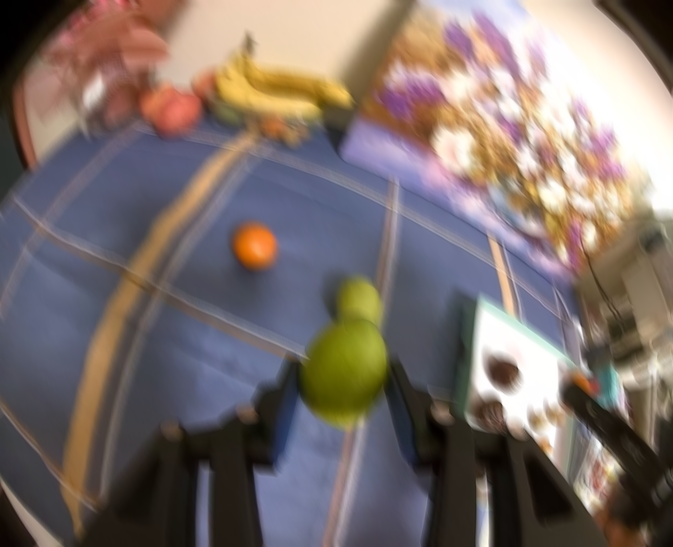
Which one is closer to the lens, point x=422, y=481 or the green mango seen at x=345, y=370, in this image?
The nearer to the camera, of point x=422, y=481 and the green mango seen at x=345, y=370, is the green mango seen at x=345, y=370.

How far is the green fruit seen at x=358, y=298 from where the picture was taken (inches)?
The green fruit seen at x=358, y=298 has a depth from the camera of 8.4 inches.

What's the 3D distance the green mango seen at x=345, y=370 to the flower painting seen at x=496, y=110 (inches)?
Measured point to point, the green mango seen at x=345, y=370 and the flower painting seen at x=496, y=110 are 15.5 inches apart.

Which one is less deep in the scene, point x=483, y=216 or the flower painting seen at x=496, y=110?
Of the flower painting seen at x=496, y=110 and point x=483, y=216, the one nearer the lens is the flower painting seen at x=496, y=110.

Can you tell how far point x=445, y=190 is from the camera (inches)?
The picture puts point x=445, y=190 at a depth of 14.2 inches.

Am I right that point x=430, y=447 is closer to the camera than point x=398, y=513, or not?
Yep

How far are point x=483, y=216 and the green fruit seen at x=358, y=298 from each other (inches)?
The estimated distance from the green fruit seen at x=358, y=298 to point x=483, y=216 is 12.4 inches.

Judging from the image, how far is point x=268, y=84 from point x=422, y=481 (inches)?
The real-world distance between point x=268, y=84 and point x=422, y=481 is approximately 20.7 inches.

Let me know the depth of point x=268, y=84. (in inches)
The picture puts point x=268, y=84 at a depth of 10.8 inches.

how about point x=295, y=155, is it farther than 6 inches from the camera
Yep

